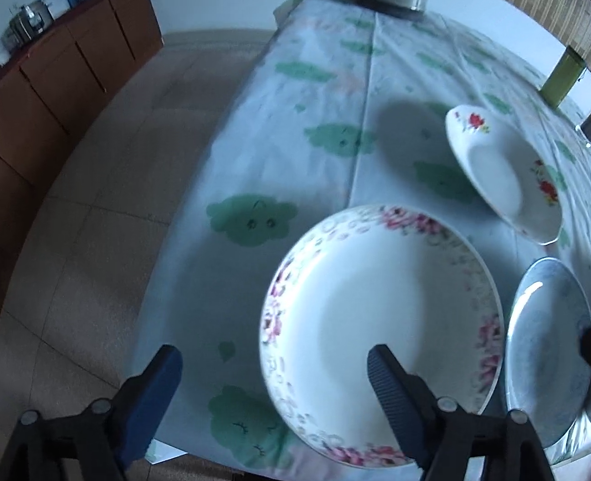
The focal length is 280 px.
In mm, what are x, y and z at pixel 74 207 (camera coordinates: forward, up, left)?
(1113, 214, 1132)

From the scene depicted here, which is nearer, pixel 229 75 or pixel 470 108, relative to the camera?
pixel 470 108

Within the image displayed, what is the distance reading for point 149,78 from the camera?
1521 millimetres

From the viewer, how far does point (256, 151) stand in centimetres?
23.7

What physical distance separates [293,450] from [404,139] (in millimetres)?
286

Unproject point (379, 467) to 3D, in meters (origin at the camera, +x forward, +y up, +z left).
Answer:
(0.117, -0.128, -0.053)

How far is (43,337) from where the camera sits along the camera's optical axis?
0.852m

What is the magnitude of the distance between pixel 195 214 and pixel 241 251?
0.162 feet

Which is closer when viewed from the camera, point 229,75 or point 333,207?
point 333,207

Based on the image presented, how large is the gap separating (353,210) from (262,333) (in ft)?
0.319

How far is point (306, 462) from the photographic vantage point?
0.467 feet

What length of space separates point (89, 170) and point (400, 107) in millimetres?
1563

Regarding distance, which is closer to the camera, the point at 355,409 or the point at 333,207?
the point at 355,409

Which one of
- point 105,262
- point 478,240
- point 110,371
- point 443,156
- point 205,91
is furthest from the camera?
point 205,91

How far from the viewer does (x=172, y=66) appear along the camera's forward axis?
156.9 cm

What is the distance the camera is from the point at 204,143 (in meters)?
1.251

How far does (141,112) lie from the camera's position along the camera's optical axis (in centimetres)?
136.8

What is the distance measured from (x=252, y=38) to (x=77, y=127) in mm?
1375

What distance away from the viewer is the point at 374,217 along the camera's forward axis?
0.621ft

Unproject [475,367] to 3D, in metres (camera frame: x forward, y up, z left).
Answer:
(0.157, -0.086, -0.134)

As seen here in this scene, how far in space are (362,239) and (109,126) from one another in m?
1.782

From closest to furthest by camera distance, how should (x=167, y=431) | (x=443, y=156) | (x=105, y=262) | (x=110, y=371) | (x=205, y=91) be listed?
(x=167, y=431)
(x=443, y=156)
(x=110, y=371)
(x=105, y=262)
(x=205, y=91)

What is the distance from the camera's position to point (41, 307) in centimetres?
90.9
